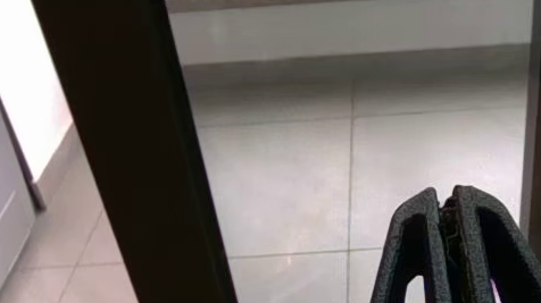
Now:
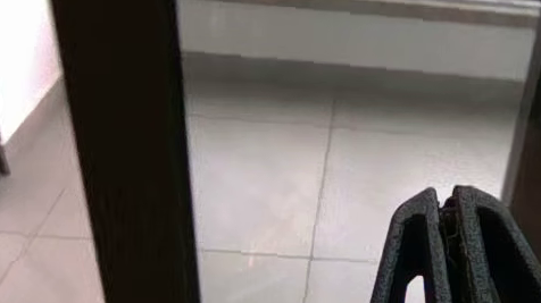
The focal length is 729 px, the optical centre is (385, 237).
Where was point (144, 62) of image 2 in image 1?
[153, 79]
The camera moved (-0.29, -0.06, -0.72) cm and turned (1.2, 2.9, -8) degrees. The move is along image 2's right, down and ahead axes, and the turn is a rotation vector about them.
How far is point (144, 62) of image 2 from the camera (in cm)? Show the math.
Same point in image 1: (153, 79)
Lens distortion: small
Without the rotation = (153, 79) rotated by (-1.2, -2.9, 8) degrees = (137, 59)
Shift in x = 137 - 144 = -7 px, too small to triangulate
Depth by eye ≈ 47.9 cm
